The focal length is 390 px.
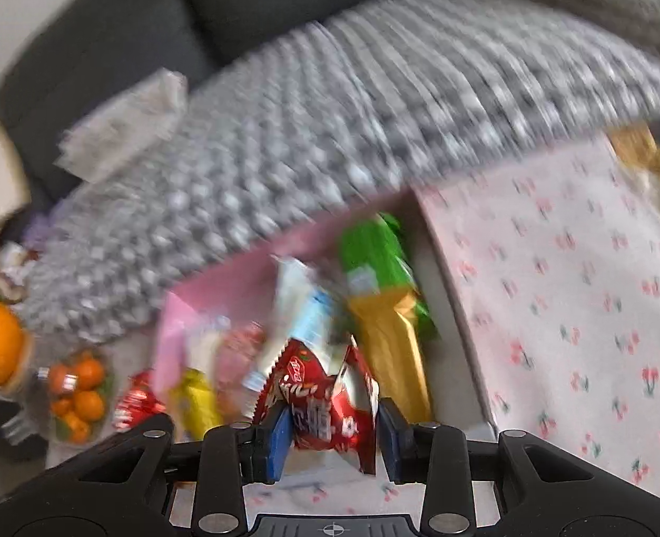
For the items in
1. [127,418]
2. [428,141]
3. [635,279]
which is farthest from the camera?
[428,141]

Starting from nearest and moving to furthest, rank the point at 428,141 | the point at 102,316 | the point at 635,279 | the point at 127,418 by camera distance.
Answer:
the point at 127,418 < the point at 635,279 < the point at 428,141 < the point at 102,316

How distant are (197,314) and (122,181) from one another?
37.8 centimetres

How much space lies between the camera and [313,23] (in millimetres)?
614

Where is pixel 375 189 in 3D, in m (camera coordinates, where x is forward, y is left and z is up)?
(0.318, -0.037, 0.065)

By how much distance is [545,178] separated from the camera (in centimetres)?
28.9

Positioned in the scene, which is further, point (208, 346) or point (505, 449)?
point (208, 346)

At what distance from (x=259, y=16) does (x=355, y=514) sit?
0.75 meters

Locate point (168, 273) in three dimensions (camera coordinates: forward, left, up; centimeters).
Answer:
(37.8, 16.4, -0.2)

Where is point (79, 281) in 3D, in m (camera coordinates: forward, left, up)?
(0.434, 0.323, -0.009)

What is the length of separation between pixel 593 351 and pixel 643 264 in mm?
80

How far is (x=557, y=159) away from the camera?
0.933 feet

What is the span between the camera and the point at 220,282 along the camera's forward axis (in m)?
0.35

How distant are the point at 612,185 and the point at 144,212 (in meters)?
0.47

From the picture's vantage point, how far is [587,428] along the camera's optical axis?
17.6 centimetres

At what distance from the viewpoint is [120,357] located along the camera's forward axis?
41.8 centimetres

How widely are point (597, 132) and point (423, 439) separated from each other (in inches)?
12.62

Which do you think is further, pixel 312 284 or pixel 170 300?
pixel 170 300

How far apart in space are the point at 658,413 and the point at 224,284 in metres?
0.35

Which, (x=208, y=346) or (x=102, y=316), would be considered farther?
(x=102, y=316)

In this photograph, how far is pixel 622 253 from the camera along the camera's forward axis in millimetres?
223

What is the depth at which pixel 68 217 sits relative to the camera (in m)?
0.72

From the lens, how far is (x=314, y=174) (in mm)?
333
